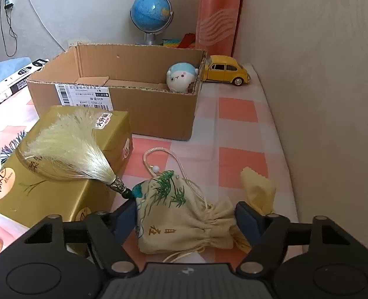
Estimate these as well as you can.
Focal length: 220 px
Looking at this photo, what's the depth of the cream drawstring pouch @ (184, 216)?
13.5 cm

Camera-to-surface at (222, 196) range?
20.2 cm

If I drew a straight line from the yellow cloth @ (258, 190) to the yellow toy car @ (226, 70), how long would it be?
25.2 cm

Tell me the distance from the camera to the globe @ (151, 14).
85.7 cm

Let me know the depth of the gold tissue pack @ (58, 187).
13.1 cm

Which is further off, the yellow cloth @ (258, 190) or the yellow toy car @ (226, 70)?
The yellow toy car

More than 280 cm between the camera and the surface at (119, 43)? Yes or no?
No

Between the surface at (139, 42) and the surface at (316, 125), which is at greater depth?
The surface at (139, 42)

